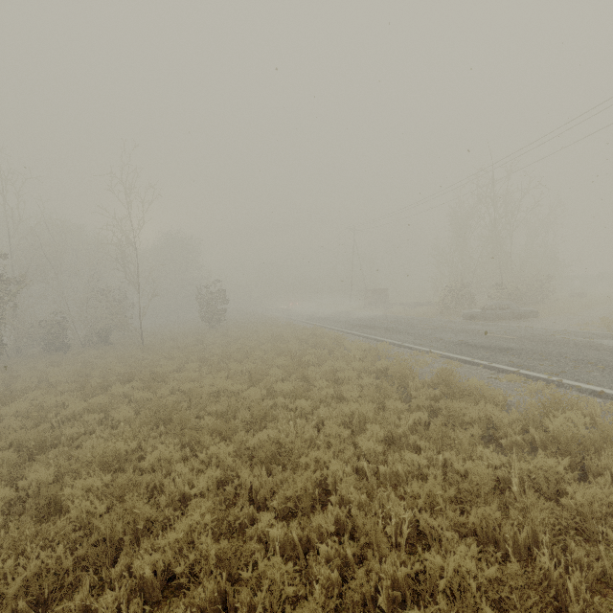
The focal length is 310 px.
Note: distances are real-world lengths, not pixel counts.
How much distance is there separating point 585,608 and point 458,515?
4.15ft

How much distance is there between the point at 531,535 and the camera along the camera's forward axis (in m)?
3.58

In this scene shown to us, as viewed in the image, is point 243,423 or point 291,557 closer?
point 291,557

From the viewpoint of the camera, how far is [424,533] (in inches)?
159

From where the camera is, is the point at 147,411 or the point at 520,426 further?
the point at 147,411

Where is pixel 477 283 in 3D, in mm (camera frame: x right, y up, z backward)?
(14355, 1890, -25734)

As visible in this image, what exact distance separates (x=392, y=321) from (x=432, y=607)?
20477mm

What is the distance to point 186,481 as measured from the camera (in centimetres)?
512

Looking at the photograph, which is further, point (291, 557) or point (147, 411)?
point (147, 411)

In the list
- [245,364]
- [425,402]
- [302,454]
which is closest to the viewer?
[302,454]

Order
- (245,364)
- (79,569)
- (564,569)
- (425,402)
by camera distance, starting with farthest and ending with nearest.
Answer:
1. (245,364)
2. (425,402)
3. (79,569)
4. (564,569)

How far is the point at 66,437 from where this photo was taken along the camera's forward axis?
7.38m

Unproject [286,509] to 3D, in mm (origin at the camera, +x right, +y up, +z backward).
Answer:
(-294, -3028, -4582)

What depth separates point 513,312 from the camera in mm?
19562

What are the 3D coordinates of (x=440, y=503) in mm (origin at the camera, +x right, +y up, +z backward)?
(1716, -2527, -3936)

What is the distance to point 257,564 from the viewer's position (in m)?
3.82

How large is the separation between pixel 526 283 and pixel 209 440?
27.5 m

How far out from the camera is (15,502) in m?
5.39

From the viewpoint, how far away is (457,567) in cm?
297

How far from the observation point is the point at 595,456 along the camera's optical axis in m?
4.57
